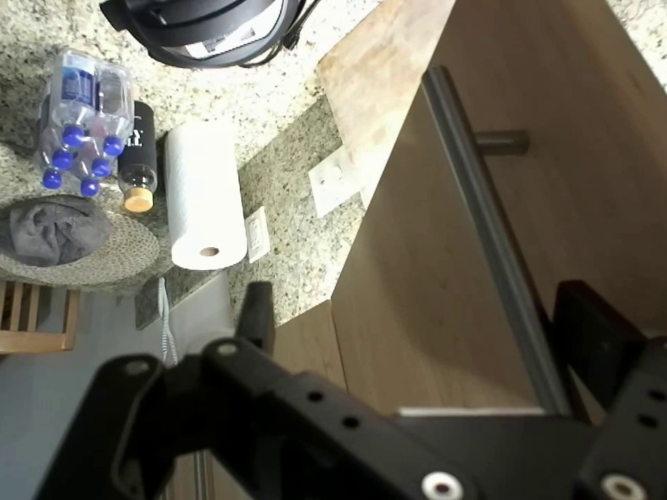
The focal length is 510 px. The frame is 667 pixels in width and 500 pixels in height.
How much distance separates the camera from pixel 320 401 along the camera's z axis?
91 millimetres

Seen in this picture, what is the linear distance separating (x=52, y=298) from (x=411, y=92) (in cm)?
139.1

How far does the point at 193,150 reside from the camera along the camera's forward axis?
107.8cm

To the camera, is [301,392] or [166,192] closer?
[301,392]

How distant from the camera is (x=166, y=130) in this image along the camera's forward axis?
110.0 centimetres

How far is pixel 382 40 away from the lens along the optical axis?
0.926 meters

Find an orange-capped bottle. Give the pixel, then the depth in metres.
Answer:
[138, 156], 0.967 metres

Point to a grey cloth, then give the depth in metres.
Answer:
[56, 232], 1.055 metres

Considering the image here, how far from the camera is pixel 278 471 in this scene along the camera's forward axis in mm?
100

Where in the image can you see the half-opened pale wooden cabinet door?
[607,209]

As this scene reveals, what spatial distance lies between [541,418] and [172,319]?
1393 millimetres

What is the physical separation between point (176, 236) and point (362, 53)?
0.503 m

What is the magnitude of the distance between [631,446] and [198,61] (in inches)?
26.39

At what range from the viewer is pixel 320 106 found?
3.627 ft

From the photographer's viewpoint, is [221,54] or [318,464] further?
[221,54]

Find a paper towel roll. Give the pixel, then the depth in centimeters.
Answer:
(203, 188), 103.4 centimeters

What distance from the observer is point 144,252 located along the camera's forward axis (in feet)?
4.281

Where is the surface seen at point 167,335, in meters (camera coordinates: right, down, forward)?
(-0.450, 0.231, 1.367)

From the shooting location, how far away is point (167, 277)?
1.443 m

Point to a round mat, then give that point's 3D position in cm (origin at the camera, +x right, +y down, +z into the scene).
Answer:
(140, 251), at (-49.7, 0.3, 129.2)

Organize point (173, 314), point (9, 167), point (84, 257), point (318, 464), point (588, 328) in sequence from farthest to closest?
point (173, 314), point (84, 257), point (9, 167), point (588, 328), point (318, 464)

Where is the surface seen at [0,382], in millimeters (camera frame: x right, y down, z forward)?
(-1583, 633, 2375)

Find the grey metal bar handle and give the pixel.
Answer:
(495, 239)
